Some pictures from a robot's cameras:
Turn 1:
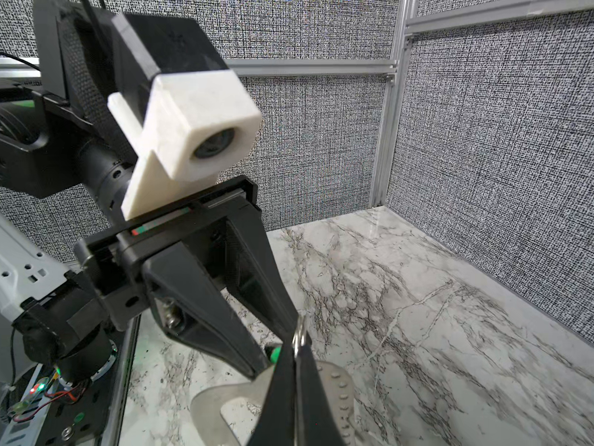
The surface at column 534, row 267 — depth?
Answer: The scene depth at the surface at column 534, row 267 is 0.509 meters.
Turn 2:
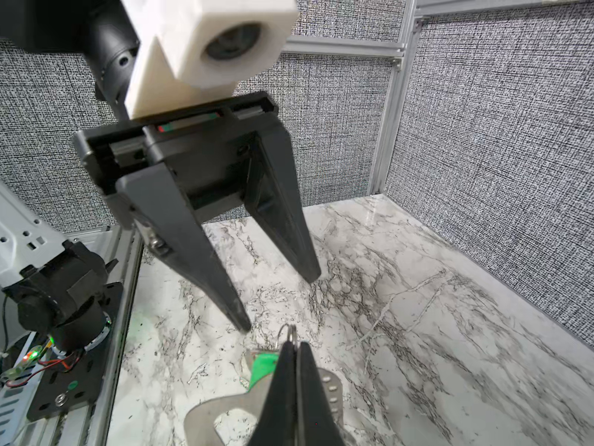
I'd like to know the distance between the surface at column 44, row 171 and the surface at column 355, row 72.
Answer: The distance of the surface at column 44, row 171 from the surface at column 355, row 72 is about 0.782 meters.
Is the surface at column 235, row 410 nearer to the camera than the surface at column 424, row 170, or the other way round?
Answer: Between the surface at column 424, row 170 and the surface at column 235, row 410, the lens is nearest to the surface at column 235, row 410.
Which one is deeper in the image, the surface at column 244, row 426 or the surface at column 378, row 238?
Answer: Measured from the camera, the farther of the surface at column 378, row 238 and the surface at column 244, row 426 is the surface at column 378, row 238.
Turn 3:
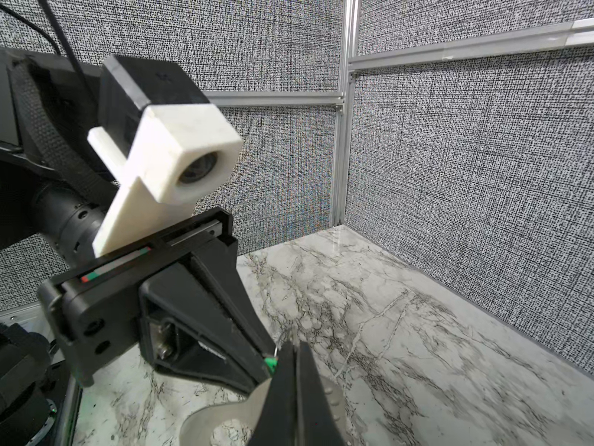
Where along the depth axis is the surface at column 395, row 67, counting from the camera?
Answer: Seen from the camera, the surface at column 395, row 67 lies at a depth of 0.618 meters.
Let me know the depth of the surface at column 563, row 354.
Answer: The surface at column 563, row 354 lies at roughly 0.460 meters from the camera.
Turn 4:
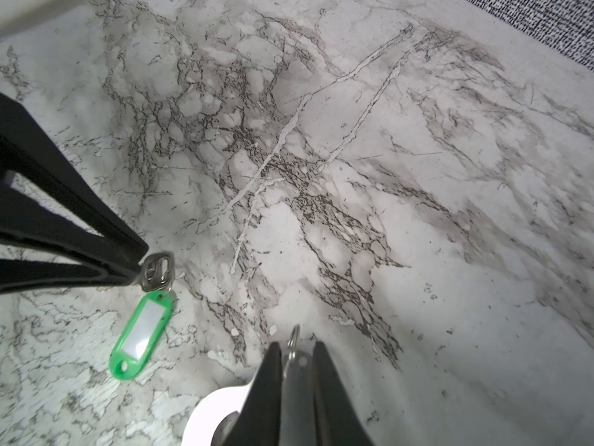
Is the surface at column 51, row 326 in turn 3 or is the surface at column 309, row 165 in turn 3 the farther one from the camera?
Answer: Of the surface at column 51, row 326 in turn 3 and the surface at column 309, row 165 in turn 3, the more distant from the viewpoint is the surface at column 309, row 165 in turn 3.
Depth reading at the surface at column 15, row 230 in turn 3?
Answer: Seen from the camera, the surface at column 15, row 230 in turn 3 lies at a depth of 0.168 meters.
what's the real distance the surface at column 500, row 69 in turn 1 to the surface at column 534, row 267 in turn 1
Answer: The distance of the surface at column 500, row 69 in turn 1 from the surface at column 534, row 267 in turn 1 is about 0.381 meters.
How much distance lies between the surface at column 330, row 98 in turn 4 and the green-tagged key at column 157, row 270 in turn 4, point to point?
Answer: Measured in 3D, the distance from the surface at column 330, row 98 in turn 4 to the green-tagged key at column 157, row 270 in turn 4 is 0.198 meters.
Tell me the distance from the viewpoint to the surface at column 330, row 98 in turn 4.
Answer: Seen from the camera, the surface at column 330, row 98 in turn 4 lies at a depth of 0.232 meters.
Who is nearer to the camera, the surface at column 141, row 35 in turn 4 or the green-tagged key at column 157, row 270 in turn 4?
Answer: Of the surface at column 141, row 35 in turn 4 and the green-tagged key at column 157, row 270 in turn 4, the camera is closer to the green-tagged key at column 157, row 270 in turn 4.
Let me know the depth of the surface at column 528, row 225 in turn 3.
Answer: Seen from the camera, the surface at column 528, row 225 in turn 3 lies at a depth of 0.472 meters.
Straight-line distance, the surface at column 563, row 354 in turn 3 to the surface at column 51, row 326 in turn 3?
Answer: The surface at column 563, row 354 in turn 3 and the surface at column 51, row 326 in turn 3 sit about 0.709 meters from each other.
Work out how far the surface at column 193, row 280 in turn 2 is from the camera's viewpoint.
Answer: The distance from the camera to the surface at column 193, row 280 in turn 2 is 0.123 meters.
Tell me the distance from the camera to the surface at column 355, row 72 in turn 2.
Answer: The camera sees the surface at column 355, row 72 in turn 2 at a depth of 0.673 meters.
